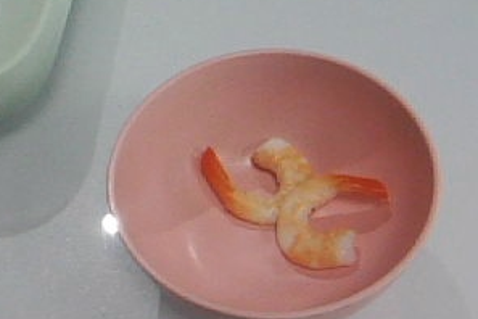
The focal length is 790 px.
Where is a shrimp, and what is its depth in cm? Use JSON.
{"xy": [313, 248], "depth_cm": 35.0}
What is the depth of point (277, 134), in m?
0.376
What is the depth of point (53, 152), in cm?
40.6
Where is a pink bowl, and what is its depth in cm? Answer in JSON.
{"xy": [237, 100], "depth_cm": 36.6}
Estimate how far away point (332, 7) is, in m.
0.458
